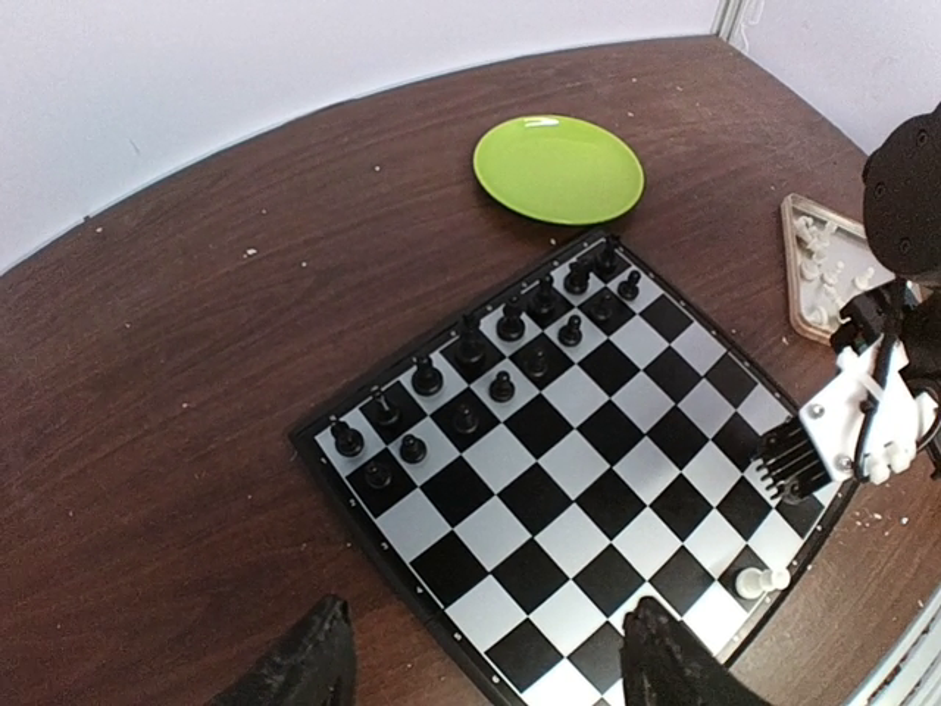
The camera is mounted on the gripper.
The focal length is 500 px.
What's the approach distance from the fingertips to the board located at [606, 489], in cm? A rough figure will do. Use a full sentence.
Along the tool axis, the board located at [606, 489] sits beyond the tool tip by 16 centimetres.
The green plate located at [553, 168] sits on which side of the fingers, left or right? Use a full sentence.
The green plate located at [553, 168] is positioned to the gripper's right.
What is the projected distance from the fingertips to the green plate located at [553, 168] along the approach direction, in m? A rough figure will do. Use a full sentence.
The approach depth from the fingertips to the green plate located at [553, 168] is about 0.39 metres.
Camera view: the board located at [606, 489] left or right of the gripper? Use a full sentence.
Aligning the TCP with the board located at [606, 489] requires a shift to the right.
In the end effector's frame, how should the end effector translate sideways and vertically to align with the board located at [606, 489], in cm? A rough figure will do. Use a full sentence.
To center the board located at [606, 489] on the tool axis, the gripper moves 7 centimetres right and 9 centimetres down.
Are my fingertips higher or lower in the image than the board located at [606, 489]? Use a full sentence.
In the image, the fingertips appear lower than the board located at [606, 489].
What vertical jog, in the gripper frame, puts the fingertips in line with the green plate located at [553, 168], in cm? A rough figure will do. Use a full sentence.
The TCP, moving up or down in the gripper's own frame to center on the green plate located at [553, 168], needs to go 8 centimetres up.
